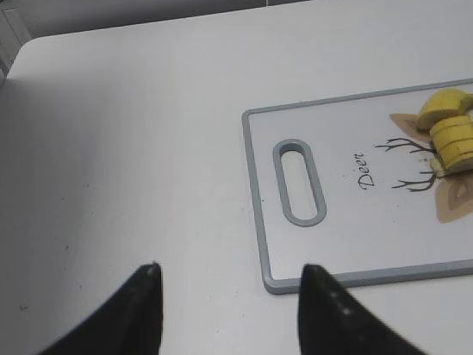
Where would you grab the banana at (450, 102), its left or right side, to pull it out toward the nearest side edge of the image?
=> right
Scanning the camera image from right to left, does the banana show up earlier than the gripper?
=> yes
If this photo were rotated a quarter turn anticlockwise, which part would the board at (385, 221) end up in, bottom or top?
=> top
